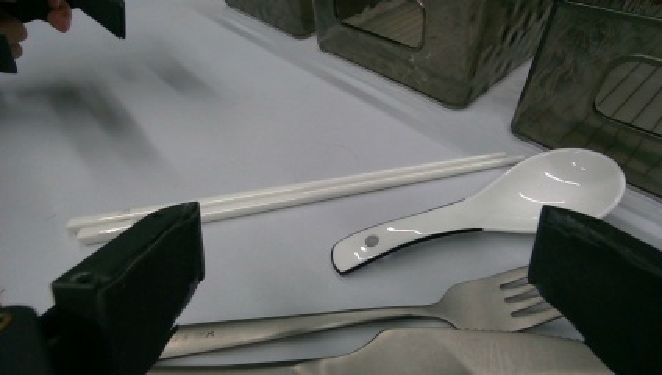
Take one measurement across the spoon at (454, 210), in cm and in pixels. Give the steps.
Real size ≈ 12.2 cm
Endpoints: (359, 231), (622, 174)
Size in the image = √((622 - 359)² + (231 - 174)²) = 269 px
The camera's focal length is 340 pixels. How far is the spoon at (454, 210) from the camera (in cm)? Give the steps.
Distance from the camera = focal length · real size / size in the image = 340 · 12.2 / 269 = 15.4 cm
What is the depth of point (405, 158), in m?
0.201
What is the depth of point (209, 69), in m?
0.301
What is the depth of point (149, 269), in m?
0.063
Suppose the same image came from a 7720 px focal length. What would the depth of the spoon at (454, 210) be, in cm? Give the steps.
Distance from the camera = focal length · real size / size in the image = 7720 · 12.2 / 269 = 350.1 cm
